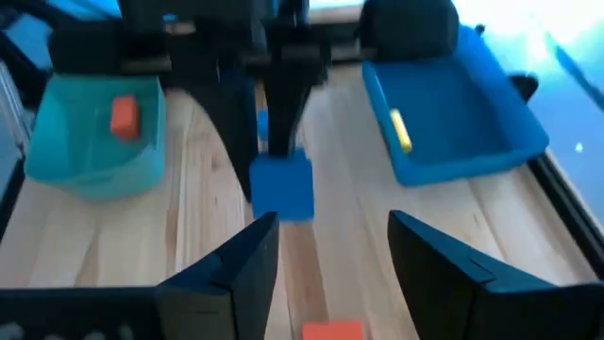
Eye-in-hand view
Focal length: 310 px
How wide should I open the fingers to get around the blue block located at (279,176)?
3.0cm
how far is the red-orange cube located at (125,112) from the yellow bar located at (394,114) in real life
40.8cm
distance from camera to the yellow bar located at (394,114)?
45.5cm
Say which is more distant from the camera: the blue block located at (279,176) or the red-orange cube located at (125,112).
The red-orange cube
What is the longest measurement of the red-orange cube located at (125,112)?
7.0cm
